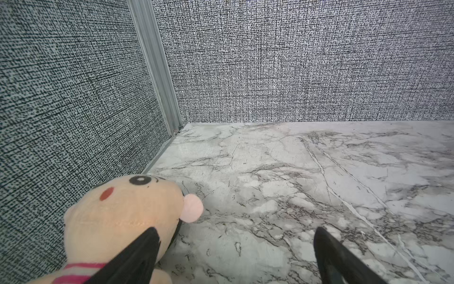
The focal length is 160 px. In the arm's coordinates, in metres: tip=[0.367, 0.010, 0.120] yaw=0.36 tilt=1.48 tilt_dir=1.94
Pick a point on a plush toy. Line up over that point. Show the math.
Plush toy: at (136, 202)
Spot straight below the gripper: below the image
Gap right in the image ≈ -0.102 m
Gap up in the image ≈ 0.059 m
Image right, in the arm's axes = (cos(yaw), sin(yaw)) = (cos(0.36), sin(0.36)) = (0.936, 0.352)
Image up, in the arm's axes = (-sin(yaw), cos(yaw)) = (-0.352, 0.936)
Move = gap right × image right + gap up × image up = -0.102 × (0.936, 0.352) + 0.059 × (-0.352, 0.936) = (-0.116, 0.019) m
New position = tip + move = (0.367, 0.010) + (-0.116, 0.019) = (0.251, 0.029) m
Distance to move = √((-0.116)² + 0.019²) = 0.118 m
Lined up before moving (within 0.02 m)? 0.118 ≥ 0.02, so no
